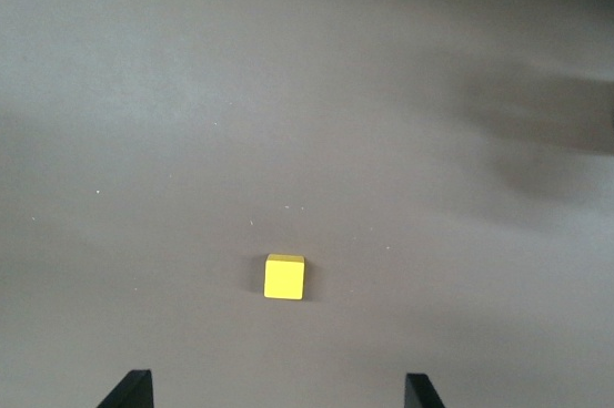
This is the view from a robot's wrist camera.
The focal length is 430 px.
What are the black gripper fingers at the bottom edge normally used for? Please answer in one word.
Grasping
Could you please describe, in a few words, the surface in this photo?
A plain, greyish-brown flat surface
How far into the scene is the yellow block @ 284,276, counting from the camera?
0.561 m
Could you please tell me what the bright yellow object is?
It is a small yellow block shaped like a cube.
Test: the yellow block @ 284,276 width greater than 0.086 m?
No
